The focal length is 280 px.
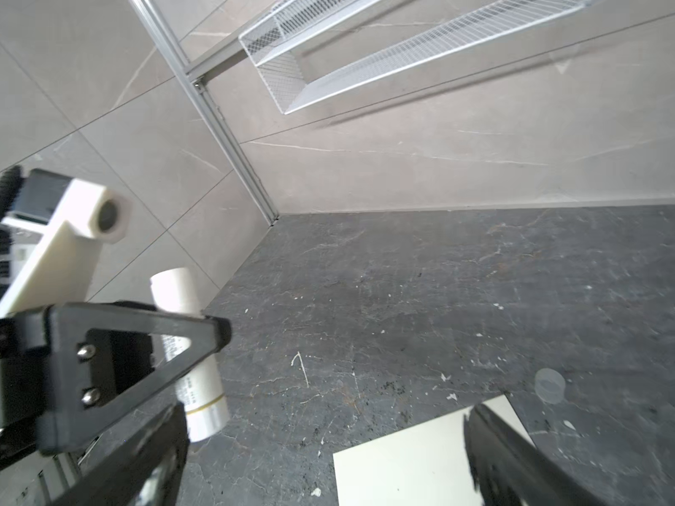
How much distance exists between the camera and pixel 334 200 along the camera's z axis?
0.791 m

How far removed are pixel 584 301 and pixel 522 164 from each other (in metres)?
0.244

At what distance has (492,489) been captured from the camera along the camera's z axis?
8.5 centimetres

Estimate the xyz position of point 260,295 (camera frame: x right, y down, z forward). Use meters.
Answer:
(-0.182, 0.094, 0.659)

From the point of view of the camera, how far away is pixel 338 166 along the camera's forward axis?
707 millimetres

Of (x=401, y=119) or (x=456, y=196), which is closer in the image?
(x=401, y=119)

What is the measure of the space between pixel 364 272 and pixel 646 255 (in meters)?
0.400

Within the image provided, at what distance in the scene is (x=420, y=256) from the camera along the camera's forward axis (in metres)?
0.543

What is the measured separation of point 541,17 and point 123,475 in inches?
17.47

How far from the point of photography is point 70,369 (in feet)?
0.448

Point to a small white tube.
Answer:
[203,385]

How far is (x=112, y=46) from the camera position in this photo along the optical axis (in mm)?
613

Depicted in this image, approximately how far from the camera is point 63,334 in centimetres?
13.8

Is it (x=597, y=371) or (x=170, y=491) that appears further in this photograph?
(x=597, y=371)

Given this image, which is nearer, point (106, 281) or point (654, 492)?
point (654, 492)

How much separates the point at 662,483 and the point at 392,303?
320 mm

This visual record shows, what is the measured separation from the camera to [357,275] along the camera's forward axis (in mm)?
574

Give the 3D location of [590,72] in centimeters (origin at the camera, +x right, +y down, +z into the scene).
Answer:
(34.2, -22.8, 39.6)

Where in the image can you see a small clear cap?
[549,385]

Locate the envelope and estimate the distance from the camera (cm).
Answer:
(405, 468), 32.3 cm
